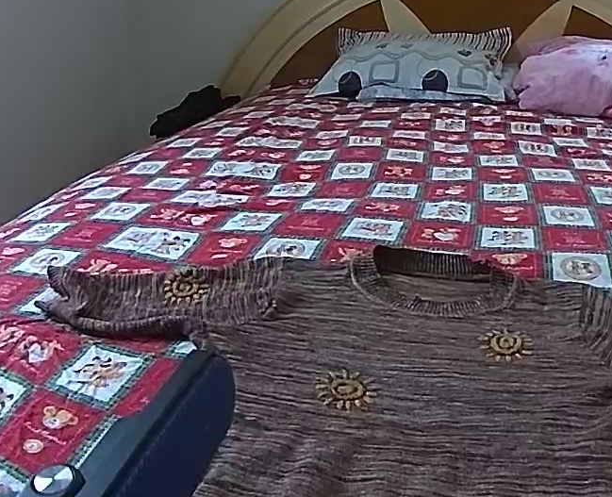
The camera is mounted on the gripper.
Input: how far behind the spot at 380,378, depth-wise, is the spot at 105,196?
(A) 517 millimetres (B) 993 millimetres
Output: (A)
Input: Which one is farther, camera-wise: the spot at 340,9 or the spot at 111,265?
(A) the spot at 111,265 (B) the spot at 340,9
Output: (B)
Input: Camera-wise, the spot at 0,274 or the spot at 231,127, which is closer?
(A) the spot at 231,127 (B) the spot at 0,274
Output: (B)
Input: From where this photo was taken, how far away is the spot at 331,137?
(A) 3579 millimetres (B) 2186 millimetres (C) 1336 millimetres
Output: (C)
Input: distance from the spot at 380,378 to the spot at 331,137?
(A) 203 millimetres (B) 96 millimetres (C) 907 millimetres (D) 429 millimetres
Output: (C)
